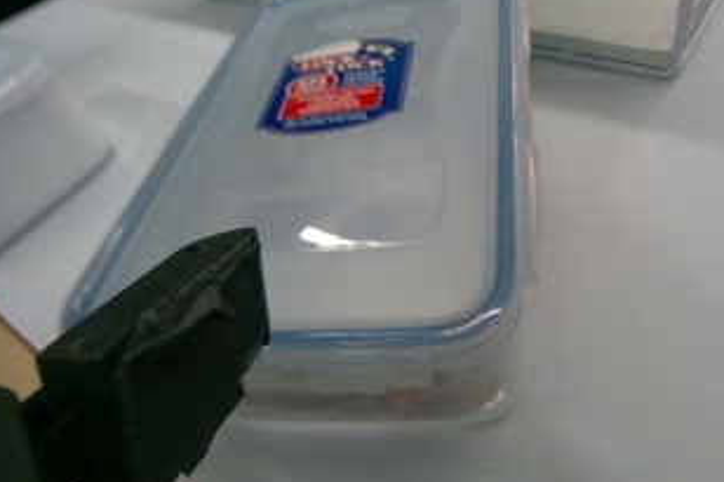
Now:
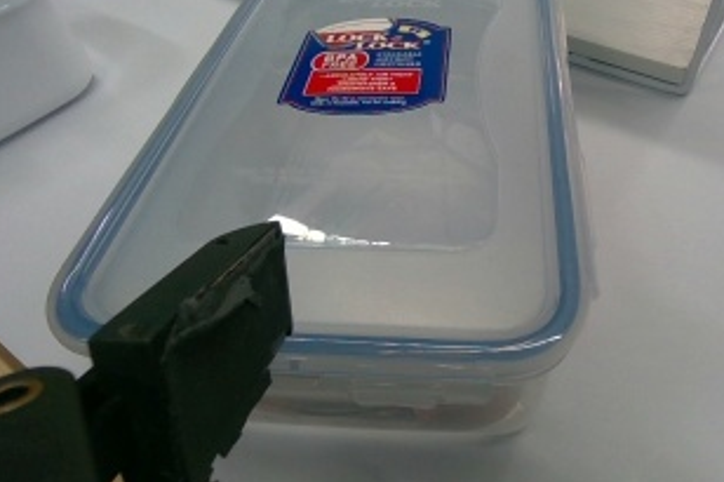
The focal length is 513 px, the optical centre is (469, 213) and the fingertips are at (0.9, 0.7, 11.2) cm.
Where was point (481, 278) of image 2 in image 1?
[427, 270]
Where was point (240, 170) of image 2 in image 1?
[222, 192]
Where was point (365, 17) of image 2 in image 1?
[336, 42]
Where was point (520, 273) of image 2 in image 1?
[462, 263]
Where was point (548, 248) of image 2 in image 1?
[490, 237]
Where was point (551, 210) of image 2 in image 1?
[494, 202]
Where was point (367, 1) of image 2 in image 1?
[342, 26]
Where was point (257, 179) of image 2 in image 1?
[235, 199]
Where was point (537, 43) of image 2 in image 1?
[495, 48]
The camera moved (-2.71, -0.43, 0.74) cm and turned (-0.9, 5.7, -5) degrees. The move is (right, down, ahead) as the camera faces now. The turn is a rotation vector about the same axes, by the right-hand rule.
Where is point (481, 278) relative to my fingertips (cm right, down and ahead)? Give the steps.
In image 1: (427, 270)
Lens distortion: small
With the camera's turn undone = (427, 270) rotated by (0.9, -5.7, 5) degrees = (371, 256)
Shift in x = 371 - 481 = -110 px
Pixels from centre = 371 - 469 = -98 px
Depth = (focal length × move right - pixels from centre × move ahead) / shift = (513 × (-2.71) - (-98) × 0.74) / (-110) = (-1390.23 - (-72.52)) / (-110) = -1317.71 / (-110) = 12.0 cm
Right of the camera = (x - centre x) × depth / focal length = (481 - 469) × 12.0 / 513 = 0.3 cm
Down from the camera = (y - centre y) × depth / focal length = (278 - 213) × 12.0 / 513 = 1.5 cm
Offset = (right, down, depth) - fingertips = (0.3, 1.5, 12.0) - (0.9, 0.7, 11.2) = (-0.6, 0.8, 0.8) cm
Between the fingers? maybe
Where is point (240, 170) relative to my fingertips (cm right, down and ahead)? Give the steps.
In image 1: (222, 192)
Lens distortion: small
With the camera's turn undone = (222, 192) rotated by (0.9, -5.7, 5) degrees = (159, 158)
Shift in x = 159 - 240 = -81 px
Pixels from centre = 159 - 469 = -310 px
Depth = (focal length × move right - pixels from centre × move ahead) / shift = (513 × (-2.71) - (-310) × 0.74) / (-81) = (-1390.23 - (-229.4)) / (-81) = -1160.83 / (-81) = 14.3 cm
Right of the camera = (x - centre x) × depth / focal length = (240 - 469) × 14.3 / 513 = -6.4 cm
Down from the camera = (y - centre y) × depth / focal length = (170 - 213) × 14.3 / 513 = -1.2 cm
Offset = (right, down, depth) - fingertips = (-6.4, -1.2, 14.3) - (0.9, 0.7, 11.2) = (-7.3, -1.9, 3.1) cm
Between the fingers? no
